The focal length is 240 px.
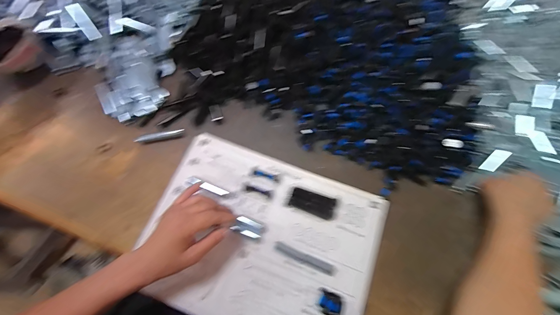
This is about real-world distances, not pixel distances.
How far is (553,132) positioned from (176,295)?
0.739 m

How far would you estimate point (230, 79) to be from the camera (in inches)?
19.78

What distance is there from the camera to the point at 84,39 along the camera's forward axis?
57.6 centimetres

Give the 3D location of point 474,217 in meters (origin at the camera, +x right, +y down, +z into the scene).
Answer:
(0.335, 0.103, 0.404)

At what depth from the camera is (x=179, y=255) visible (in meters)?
0.306

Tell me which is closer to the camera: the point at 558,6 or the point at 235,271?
the point at 235,271

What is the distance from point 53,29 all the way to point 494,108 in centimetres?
99.1

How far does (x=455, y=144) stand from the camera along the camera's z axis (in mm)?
439

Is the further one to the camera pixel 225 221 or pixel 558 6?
pixel 558 6

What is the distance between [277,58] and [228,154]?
222 mm

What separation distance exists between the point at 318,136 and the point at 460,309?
325 mm

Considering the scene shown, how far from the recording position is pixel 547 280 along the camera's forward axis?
1.250 ft

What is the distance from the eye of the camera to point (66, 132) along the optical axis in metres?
0.499

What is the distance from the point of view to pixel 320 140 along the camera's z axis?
0.473m

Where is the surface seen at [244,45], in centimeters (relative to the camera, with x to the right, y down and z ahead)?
(-7.3, -23.5, 49.2)

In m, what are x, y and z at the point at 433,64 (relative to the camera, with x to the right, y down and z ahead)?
(0.274, -0.166, 0.419)

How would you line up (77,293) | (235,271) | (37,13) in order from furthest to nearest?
(37,13), (235,271), (77,293)

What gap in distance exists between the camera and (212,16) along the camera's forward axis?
1.635ft

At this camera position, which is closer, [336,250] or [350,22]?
[336,250]

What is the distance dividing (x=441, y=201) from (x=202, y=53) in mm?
554

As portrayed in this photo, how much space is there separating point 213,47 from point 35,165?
1.382ft

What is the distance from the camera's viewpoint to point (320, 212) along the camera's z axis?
0.415 m

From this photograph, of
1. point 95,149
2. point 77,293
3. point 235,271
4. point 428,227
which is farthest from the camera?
point 95,149
